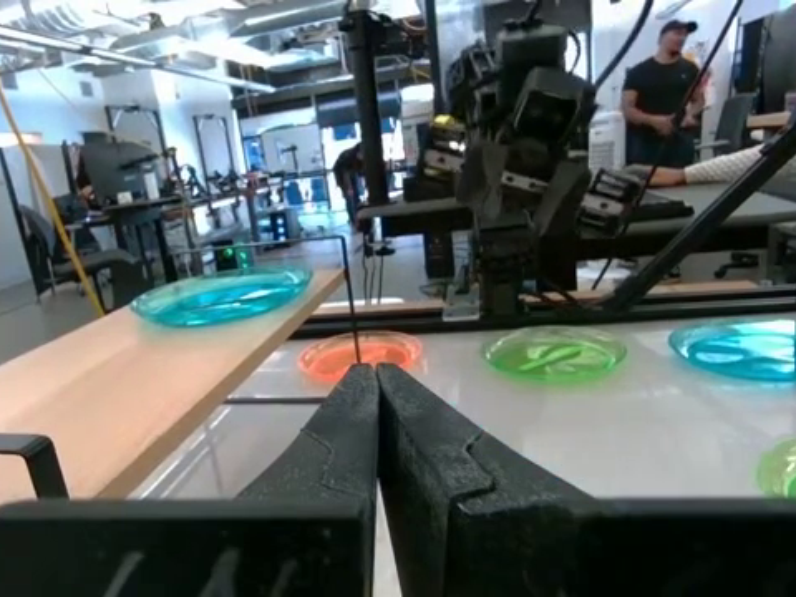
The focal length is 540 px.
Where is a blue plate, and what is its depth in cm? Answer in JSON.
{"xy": [241, 304], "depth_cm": 43.9}
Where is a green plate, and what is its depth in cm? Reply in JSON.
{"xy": [564, 355], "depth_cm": 58.4}
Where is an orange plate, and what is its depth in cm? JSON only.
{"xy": [387, 347], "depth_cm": 70.9}
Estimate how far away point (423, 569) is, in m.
0.073
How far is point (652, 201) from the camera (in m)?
0.997
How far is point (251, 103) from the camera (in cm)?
497.3
